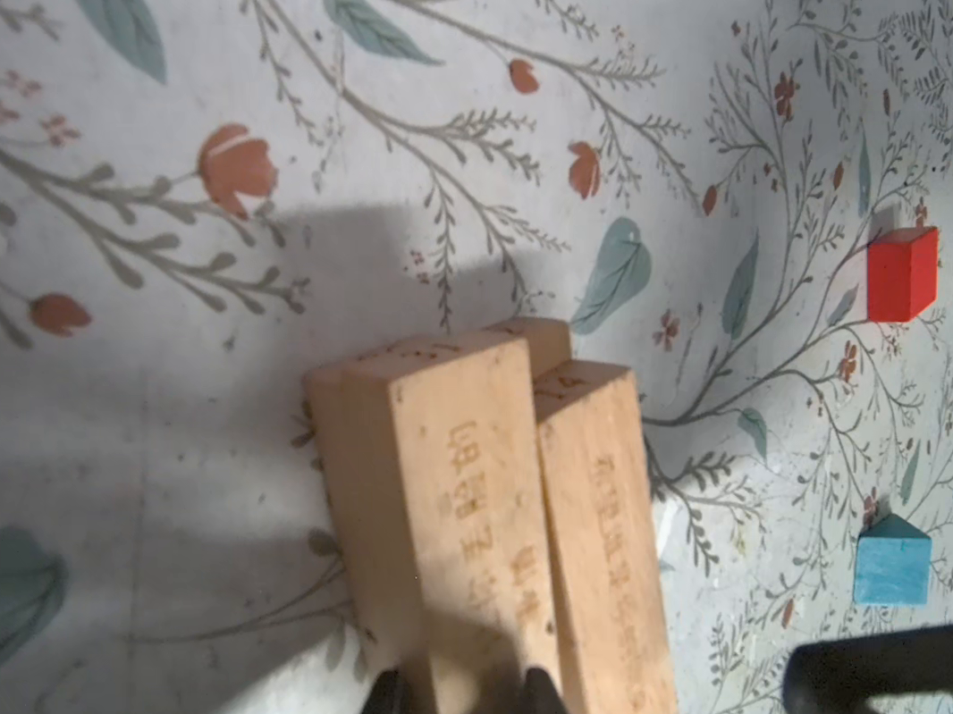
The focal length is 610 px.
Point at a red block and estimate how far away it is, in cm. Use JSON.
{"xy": [902, 255], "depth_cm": 23.3}
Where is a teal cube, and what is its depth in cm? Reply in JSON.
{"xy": [890, 578], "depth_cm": 26.5}
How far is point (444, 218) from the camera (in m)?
0.114
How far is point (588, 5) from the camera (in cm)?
13.2
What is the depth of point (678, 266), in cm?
16.2
